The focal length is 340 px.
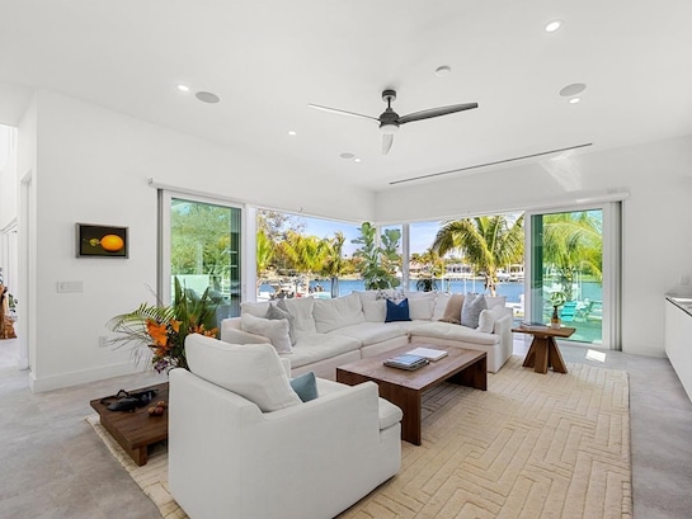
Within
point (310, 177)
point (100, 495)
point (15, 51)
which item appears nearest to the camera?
point (100, 495)

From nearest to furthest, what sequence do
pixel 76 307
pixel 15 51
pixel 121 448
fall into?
pixel 121 448 → pixel 15 51 → pixel 76 307

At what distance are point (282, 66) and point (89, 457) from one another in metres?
3.32

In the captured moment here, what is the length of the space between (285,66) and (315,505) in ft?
10.6

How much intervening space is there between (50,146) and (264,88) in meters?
2.33

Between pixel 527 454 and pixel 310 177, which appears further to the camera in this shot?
pixel 310 177

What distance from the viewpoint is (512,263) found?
7.17 metres

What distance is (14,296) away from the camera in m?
7.83

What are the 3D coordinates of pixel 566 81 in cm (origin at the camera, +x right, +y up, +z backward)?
(210, 168, -314)

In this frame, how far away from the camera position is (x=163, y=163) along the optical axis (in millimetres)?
4568

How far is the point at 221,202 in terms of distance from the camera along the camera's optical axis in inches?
205

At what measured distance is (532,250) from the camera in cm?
574

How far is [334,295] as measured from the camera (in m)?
7.17

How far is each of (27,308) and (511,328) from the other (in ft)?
19.8

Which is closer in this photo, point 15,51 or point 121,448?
point 121,448

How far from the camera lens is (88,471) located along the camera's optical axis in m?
2.25

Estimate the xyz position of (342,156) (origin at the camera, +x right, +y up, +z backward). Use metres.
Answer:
(-0.04, 1.65, -5.55)

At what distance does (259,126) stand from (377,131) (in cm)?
150

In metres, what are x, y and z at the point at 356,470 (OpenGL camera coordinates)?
(0.06, -1.08, -1.76)

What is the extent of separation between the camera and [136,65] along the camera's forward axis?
3.19 metres

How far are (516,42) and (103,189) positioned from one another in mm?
4436

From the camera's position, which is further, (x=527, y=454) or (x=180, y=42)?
(x=180, y=42)

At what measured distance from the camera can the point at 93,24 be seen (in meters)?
2.66
